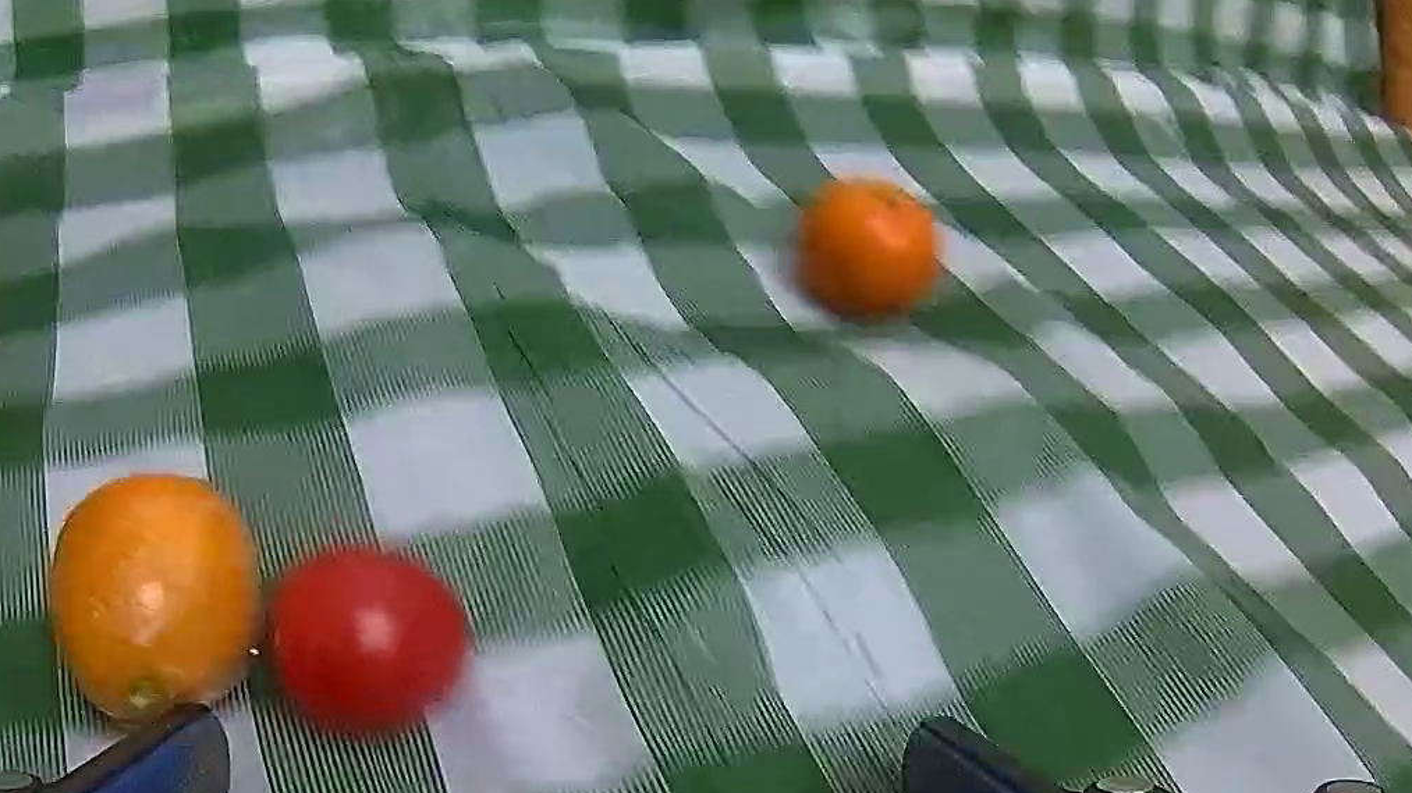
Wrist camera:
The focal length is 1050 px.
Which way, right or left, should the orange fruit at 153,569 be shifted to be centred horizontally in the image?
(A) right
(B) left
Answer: (A) right
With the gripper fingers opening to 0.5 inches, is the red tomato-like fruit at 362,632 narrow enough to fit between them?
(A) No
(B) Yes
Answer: (A) No
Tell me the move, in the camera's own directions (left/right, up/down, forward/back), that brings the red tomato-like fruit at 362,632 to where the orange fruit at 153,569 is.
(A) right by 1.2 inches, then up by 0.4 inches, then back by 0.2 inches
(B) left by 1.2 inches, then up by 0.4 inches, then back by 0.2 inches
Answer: (B) left by 1.2 inches, then up by 0.4 inches, then back by 0.2 inches
